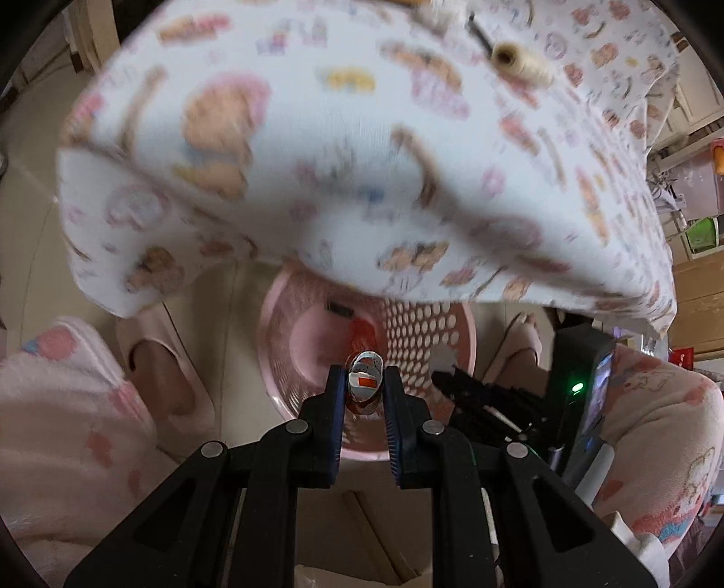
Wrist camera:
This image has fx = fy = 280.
Question: How far away does the surface at (252, 452) sit from the point where this was shot (cm)? Tell me briefly.
Answer: I'd estimate 7.0 cm.

Question: Does the photo show a bear-print cloth? (Y/N)
Answer: Y

Question: depth from camera for the surface at (358, 215)
Give it in cm. Tell me briefly.
Answer: 9.4 cm or so.

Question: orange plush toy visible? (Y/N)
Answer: N

